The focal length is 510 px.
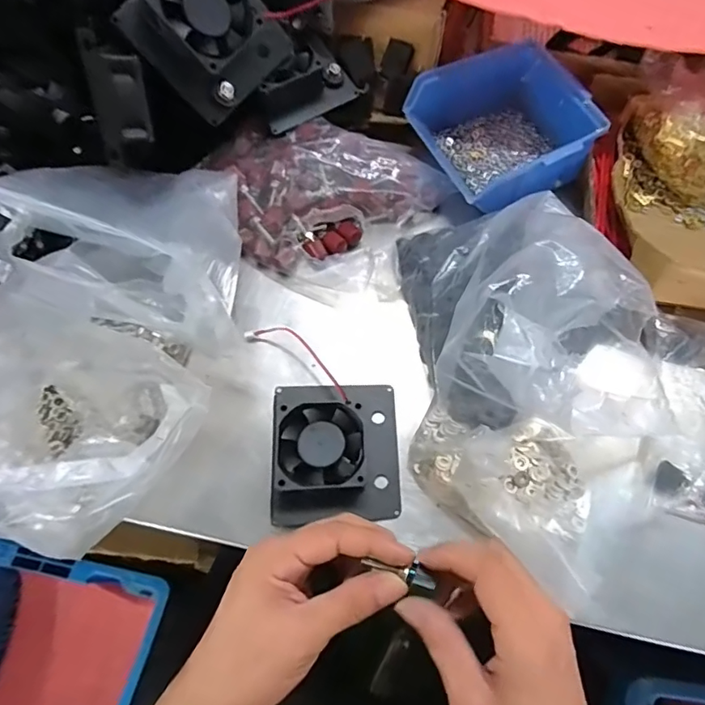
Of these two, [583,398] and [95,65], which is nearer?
[583,398]

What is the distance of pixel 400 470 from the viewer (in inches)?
14.51

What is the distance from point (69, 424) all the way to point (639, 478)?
0.42 m

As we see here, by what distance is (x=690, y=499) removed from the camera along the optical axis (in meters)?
0.33

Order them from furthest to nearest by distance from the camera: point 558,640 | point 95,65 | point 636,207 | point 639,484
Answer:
point 636,207 > point 95,65 > point 639,484 > point 558,640

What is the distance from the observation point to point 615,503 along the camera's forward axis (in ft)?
1.15

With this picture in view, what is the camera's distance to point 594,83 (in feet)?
1.50

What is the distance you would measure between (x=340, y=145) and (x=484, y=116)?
0.16 m

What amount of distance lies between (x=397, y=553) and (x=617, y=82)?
45.7 centimetres

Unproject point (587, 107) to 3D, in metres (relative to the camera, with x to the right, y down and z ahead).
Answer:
(0.197, -0.204, 0.406)

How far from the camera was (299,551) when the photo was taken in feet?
0.92

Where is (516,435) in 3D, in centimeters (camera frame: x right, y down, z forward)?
(12.3, 6.2, 36.3)

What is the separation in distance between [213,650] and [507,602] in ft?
0.50

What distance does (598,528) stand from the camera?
34.6 centimetres

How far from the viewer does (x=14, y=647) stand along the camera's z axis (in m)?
1.06

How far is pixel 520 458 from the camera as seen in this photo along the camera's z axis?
1.178 feet

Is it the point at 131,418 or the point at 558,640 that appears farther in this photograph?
the point at 131,418

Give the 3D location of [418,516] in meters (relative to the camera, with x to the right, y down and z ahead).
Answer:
(0.049, 0.117, 0.356)

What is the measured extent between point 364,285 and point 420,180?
113 millimetres

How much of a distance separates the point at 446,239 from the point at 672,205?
0.703ft

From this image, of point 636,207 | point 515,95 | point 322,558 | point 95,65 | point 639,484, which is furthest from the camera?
point 515,95

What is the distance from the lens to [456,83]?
45.1 cm

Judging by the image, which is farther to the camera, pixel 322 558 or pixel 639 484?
pixel 639 484
